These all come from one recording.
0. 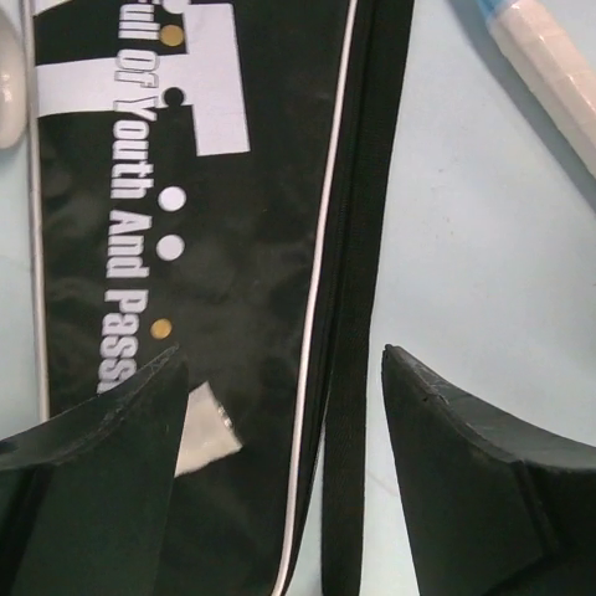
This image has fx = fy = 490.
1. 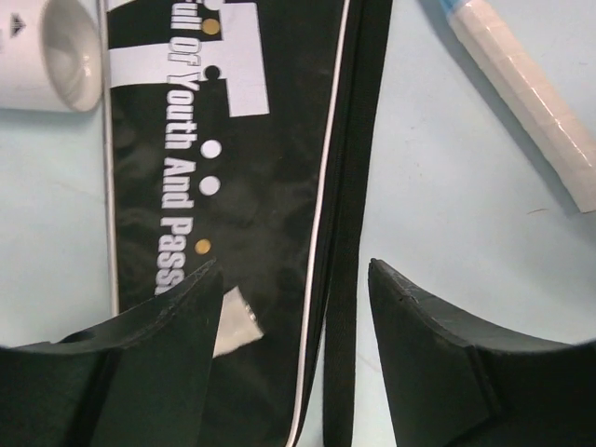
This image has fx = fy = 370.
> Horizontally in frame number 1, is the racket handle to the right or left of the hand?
Right.
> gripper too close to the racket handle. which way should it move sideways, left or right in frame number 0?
Left.
